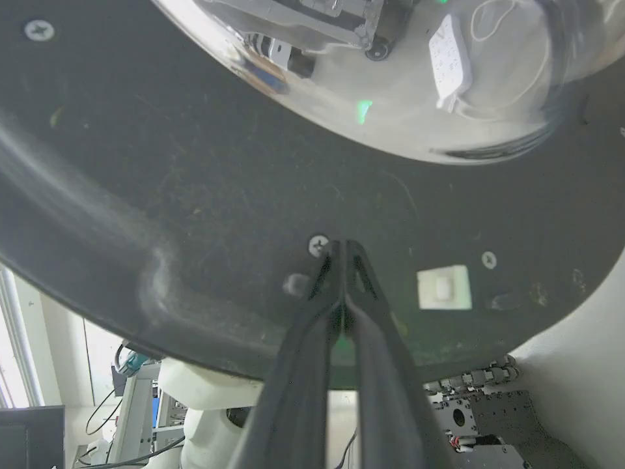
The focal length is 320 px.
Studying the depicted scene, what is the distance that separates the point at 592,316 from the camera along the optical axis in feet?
1.491

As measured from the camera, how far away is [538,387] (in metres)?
0.537

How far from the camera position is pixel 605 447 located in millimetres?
420

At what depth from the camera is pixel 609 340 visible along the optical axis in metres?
0.428

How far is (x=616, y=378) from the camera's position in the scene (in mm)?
414

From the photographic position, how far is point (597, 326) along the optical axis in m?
0.445
